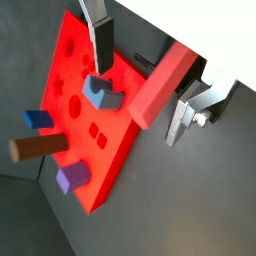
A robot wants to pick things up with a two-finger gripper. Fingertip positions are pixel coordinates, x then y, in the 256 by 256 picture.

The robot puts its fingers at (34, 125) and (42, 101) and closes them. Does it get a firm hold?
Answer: Yes

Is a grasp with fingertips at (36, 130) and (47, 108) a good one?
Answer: Yes

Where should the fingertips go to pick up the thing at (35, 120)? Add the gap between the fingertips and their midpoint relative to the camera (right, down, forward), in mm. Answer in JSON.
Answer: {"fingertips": [[39, 98], [42, 139]], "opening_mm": 70, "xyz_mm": [-192, -17, 357]}

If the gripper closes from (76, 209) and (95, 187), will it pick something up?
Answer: No

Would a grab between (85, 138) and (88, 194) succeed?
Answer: No

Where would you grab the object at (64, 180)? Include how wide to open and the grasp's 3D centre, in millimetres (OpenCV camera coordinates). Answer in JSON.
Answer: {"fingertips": [[75, 197], [79, 152]], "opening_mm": 70, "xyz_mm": [-92, 67, 299]}

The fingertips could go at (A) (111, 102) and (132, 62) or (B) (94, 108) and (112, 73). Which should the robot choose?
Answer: B

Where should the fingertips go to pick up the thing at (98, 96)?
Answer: [[99, 111], [112, 75]]

